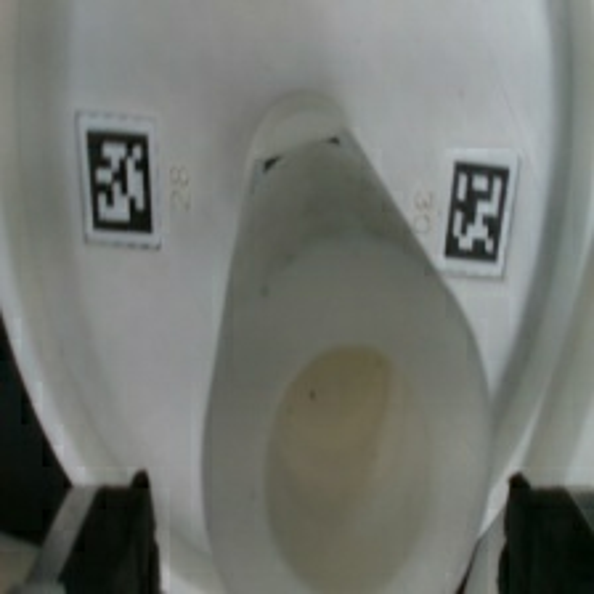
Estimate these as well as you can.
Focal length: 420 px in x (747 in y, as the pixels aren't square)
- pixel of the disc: (80, 346)
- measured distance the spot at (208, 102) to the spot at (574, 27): 121 millimeters
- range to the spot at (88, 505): 74 millimeters
